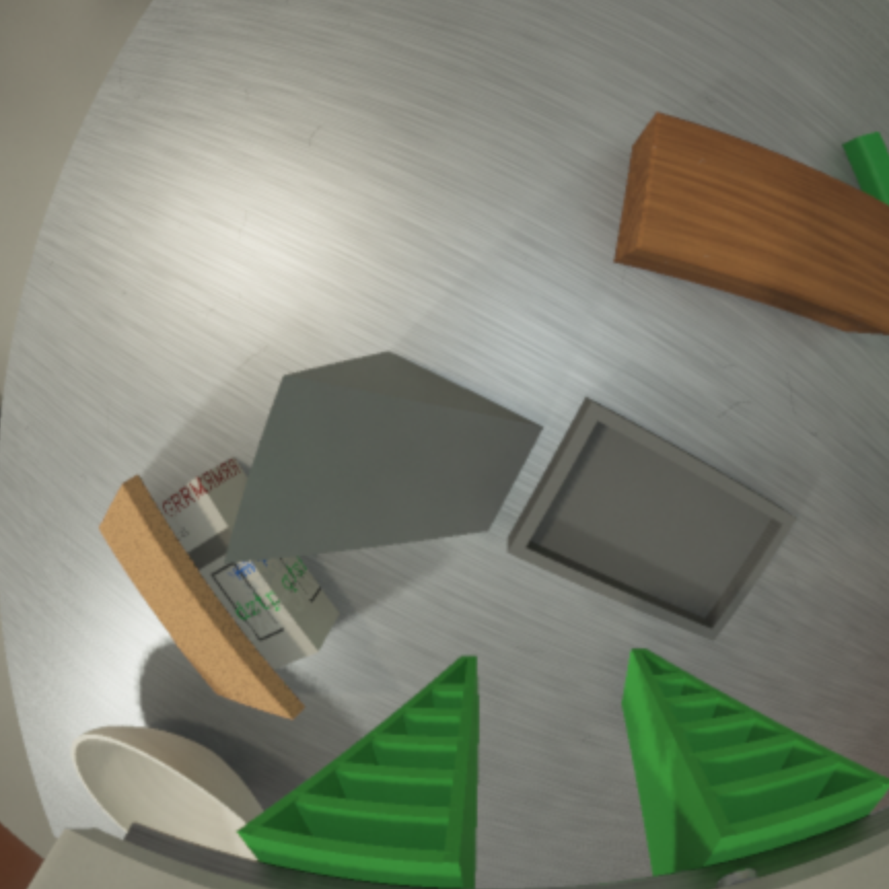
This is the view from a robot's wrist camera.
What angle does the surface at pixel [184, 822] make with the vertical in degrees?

45 degrees

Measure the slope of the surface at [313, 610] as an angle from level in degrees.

90 degrees

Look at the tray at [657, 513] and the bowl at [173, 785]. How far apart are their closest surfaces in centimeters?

17.5 cm

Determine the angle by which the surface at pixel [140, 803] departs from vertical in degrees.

39 degrees

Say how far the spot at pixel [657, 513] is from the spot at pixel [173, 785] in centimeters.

31.6 cm

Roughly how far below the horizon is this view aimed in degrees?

75 degrees

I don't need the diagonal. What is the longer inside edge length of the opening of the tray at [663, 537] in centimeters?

8.1 cm

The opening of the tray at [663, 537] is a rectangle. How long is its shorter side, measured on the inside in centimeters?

4.7 cm

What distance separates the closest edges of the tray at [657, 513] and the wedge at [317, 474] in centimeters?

0.7 cm

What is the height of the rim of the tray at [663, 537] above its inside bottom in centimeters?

0.8 cm

